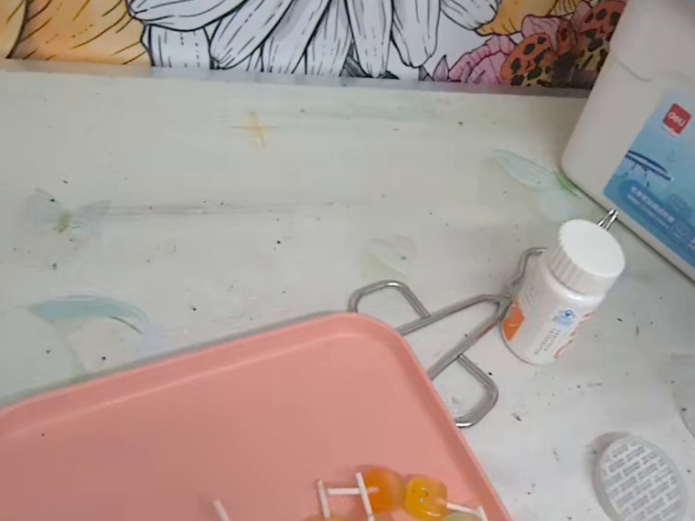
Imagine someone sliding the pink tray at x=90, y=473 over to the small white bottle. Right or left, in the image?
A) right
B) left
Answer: A)
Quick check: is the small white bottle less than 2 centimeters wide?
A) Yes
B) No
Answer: B)
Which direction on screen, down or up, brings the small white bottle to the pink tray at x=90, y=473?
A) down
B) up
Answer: A)
